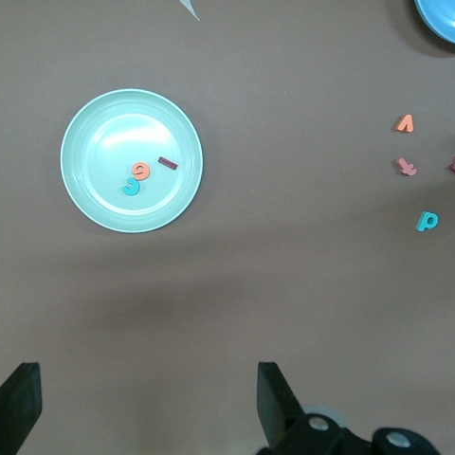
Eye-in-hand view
shift to point the jaws at the plate near [129, 127]: Left by 0.053 m, up by 0.178 m.
the plate near [129, 127] observed depth: 0.519 m.
